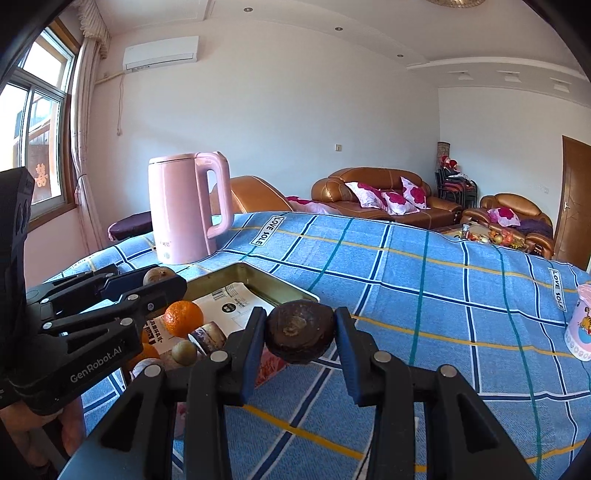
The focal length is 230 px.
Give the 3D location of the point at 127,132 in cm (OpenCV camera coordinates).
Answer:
(-164.1, -116.6, 147.3)

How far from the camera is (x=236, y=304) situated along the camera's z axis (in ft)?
0.942

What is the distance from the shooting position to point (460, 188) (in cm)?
283.9

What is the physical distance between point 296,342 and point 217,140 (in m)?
2.331

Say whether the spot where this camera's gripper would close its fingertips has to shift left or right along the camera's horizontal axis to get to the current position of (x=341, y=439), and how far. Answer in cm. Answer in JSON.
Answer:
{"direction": "right", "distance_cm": 3.0}

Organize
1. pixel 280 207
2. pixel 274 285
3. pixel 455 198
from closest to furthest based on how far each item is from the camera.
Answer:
pixel 274 285 → pixel 280 207 → pixel 455 198

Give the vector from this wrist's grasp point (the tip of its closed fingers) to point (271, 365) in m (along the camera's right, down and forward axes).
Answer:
(-0.024, 0.061, 0.051)

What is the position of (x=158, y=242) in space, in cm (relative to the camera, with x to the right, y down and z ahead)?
(-28.5, -2.4, 39.9)

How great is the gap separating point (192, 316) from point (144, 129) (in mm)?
2287

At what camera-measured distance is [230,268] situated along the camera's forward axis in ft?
0.985

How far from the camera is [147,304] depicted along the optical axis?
118 millimetres

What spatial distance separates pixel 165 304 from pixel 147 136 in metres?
2.305

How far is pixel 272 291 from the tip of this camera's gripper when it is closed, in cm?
15.9

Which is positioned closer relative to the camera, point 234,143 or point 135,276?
point 135,276

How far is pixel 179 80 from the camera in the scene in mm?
1514

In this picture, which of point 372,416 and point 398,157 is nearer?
point 372,416

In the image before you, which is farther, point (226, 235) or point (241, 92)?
point (241, 92)

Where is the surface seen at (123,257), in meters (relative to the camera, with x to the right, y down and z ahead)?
(-0.382, 0.007, 0.390)

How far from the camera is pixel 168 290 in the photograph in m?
0.141

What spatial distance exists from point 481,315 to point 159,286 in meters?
0.362

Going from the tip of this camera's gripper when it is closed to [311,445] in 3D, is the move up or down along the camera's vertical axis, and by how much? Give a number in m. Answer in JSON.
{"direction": "down", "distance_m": 0.101}

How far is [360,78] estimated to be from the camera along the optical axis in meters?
2.317

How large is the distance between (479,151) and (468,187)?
2.542 ft

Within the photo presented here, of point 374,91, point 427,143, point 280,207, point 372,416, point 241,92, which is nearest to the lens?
point 372,416

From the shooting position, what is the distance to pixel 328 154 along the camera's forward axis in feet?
8.365

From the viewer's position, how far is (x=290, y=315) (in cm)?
11.1

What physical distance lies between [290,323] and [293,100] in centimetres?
266.5
